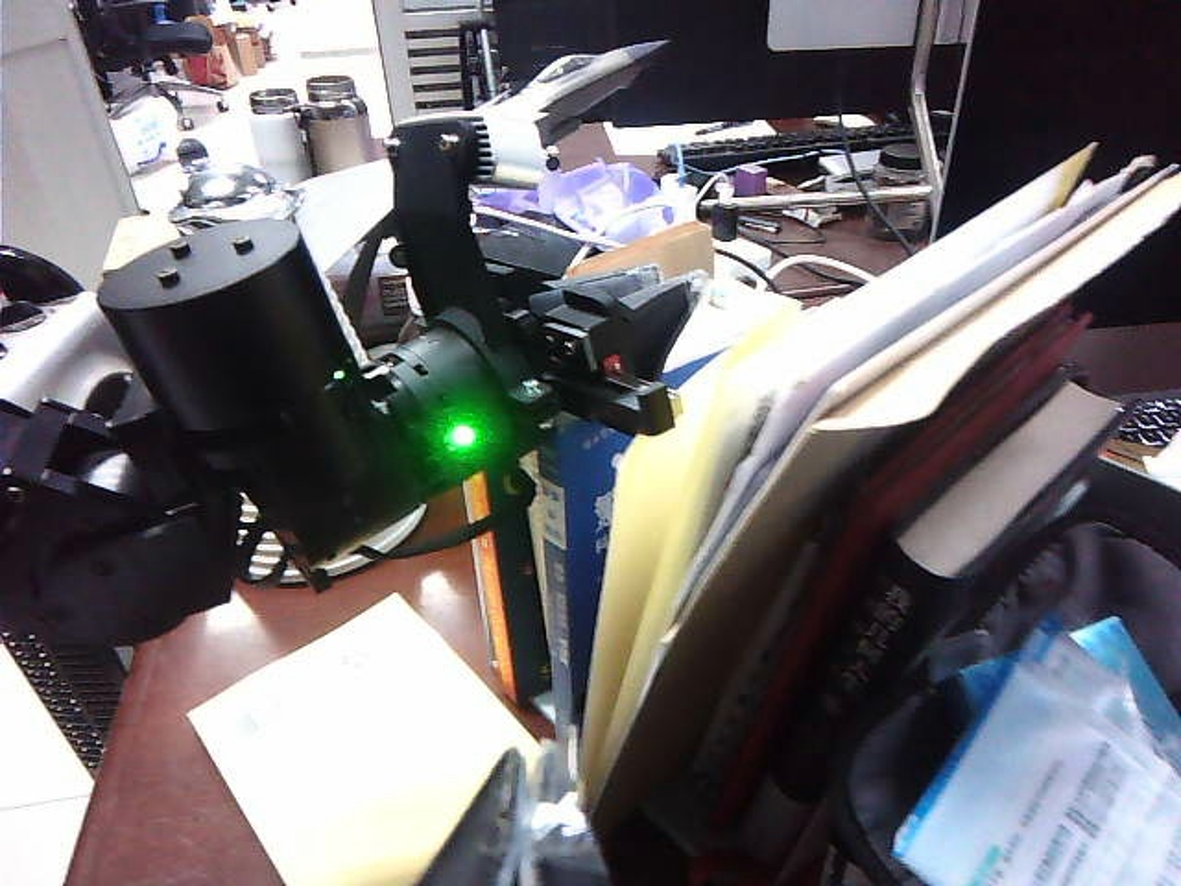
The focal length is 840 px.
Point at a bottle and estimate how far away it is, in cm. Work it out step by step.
Location: (277, 133)
Edges: (253, 141), (301, 131)
Size in the image = √((301 - 253)² + (141 - 131)²) = 49 px
True size ≈ 5.6 cm
Depth = focal length × true size / size in the image = 840 × 5.6 / 49 = 96.0 cm
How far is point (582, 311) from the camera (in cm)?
30.8
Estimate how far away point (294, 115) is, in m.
0.930
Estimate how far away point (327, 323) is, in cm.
26.0
